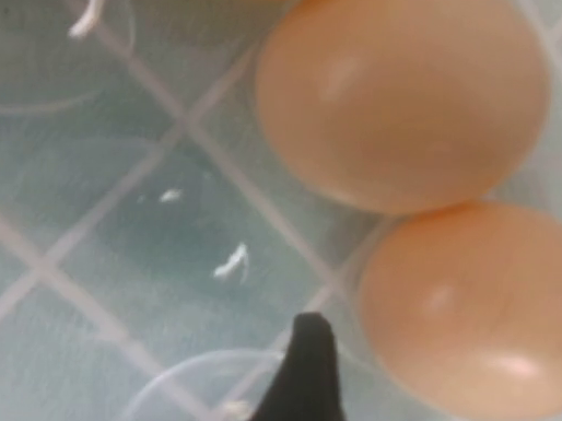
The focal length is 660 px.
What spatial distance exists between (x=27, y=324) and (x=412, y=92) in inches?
3.35

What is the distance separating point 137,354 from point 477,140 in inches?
3.13

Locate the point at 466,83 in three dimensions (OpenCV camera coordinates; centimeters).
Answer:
(3.2, -2.2, 11.8)

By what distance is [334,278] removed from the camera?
15.1 cm

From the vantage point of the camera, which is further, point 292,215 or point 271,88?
point 292,215

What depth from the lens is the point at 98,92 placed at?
13.2cm

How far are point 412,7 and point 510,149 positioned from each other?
32mm

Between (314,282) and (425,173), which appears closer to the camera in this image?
(425,173)

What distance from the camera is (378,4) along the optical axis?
4.54 inches

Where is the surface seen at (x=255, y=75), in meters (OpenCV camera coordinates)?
(-0.006, -0.029, 0.142)

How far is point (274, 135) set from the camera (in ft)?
0.400

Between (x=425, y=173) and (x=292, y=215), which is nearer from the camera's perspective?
(x=425, y=173)

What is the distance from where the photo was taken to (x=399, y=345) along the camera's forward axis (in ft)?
0.406

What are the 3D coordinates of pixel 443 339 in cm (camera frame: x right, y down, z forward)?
(2.9, 2.3, 12.0)

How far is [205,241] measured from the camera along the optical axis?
0.140m

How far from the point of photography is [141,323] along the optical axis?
13.7 cm

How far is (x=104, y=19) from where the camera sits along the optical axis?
5.17 inches

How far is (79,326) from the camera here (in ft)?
0.434

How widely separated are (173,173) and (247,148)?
1.7 centimetres
